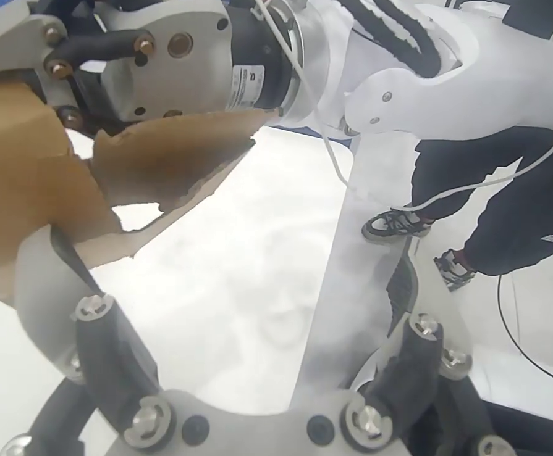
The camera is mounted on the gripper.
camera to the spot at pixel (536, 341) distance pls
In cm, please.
107.0 centimetres.
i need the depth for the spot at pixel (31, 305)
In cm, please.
7.9 centimetres.
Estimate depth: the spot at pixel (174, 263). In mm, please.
425 millimetres.
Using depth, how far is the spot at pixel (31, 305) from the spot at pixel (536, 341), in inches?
58.3 inches.
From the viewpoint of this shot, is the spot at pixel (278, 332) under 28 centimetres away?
No.
